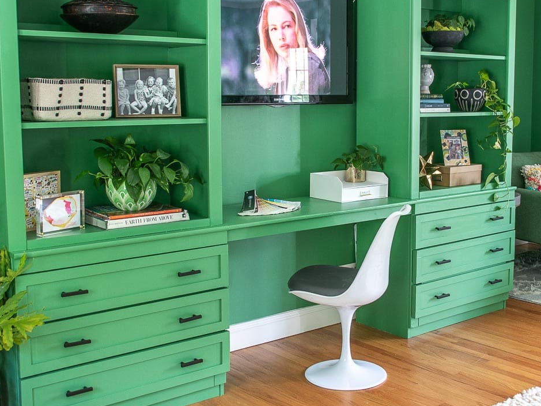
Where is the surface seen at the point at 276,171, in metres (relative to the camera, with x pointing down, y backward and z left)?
(-0.16, -3.72, -0.03)

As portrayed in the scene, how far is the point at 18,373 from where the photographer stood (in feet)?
8.48

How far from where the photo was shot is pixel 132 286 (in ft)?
9.15

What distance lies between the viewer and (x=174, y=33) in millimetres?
3101

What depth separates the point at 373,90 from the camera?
12.5ft

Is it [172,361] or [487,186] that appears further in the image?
[487,186]

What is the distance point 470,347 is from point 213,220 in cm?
156

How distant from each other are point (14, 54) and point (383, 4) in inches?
77.9

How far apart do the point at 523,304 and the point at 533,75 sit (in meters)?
2.36

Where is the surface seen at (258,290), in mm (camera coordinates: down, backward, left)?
(450, -3714, 60)

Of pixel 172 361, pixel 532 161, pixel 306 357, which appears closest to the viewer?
pixel 172 361

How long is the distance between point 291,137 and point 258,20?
0.64 m

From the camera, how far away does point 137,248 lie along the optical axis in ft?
9.10

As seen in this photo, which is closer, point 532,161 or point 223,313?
point 223,313

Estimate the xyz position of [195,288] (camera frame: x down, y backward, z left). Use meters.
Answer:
(0.35, -2.95, 0.30)

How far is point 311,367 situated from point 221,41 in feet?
5.11

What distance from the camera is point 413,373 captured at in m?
3.31

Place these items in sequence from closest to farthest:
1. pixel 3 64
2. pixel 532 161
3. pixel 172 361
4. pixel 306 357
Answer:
pixel 3 64
pixel 172 361
pixel 306 357
pixel 532 161

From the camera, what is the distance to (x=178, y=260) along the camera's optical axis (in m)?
2.89

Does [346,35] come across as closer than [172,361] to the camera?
No

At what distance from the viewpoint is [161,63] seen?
3.20m

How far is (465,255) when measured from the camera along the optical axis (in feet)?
13.0

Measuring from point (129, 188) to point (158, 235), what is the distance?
0.22 meters
